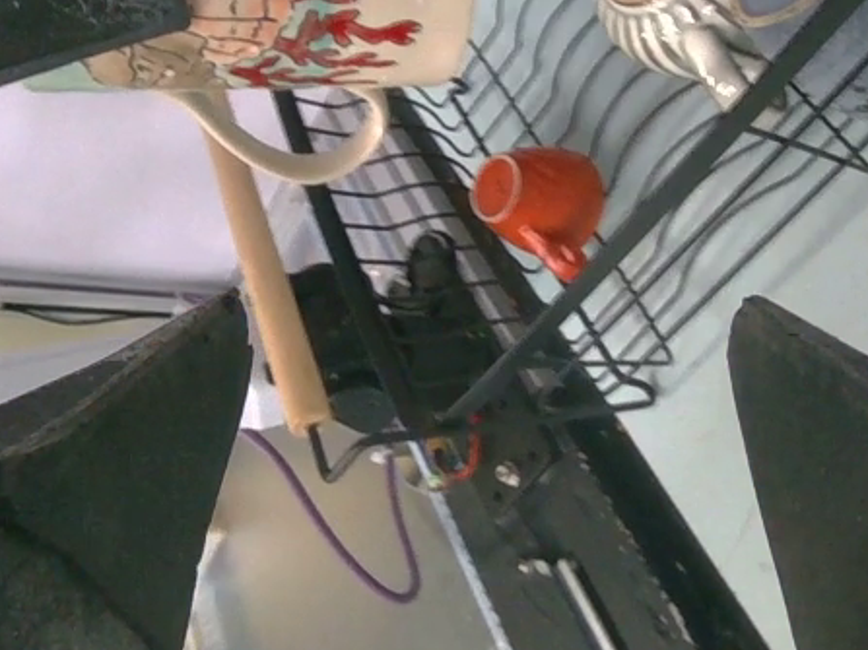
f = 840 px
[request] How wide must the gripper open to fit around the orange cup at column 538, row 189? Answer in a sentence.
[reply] That'd be about 2.8 inches.
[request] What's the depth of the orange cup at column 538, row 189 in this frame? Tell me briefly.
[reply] Depth: 17.7 inches.
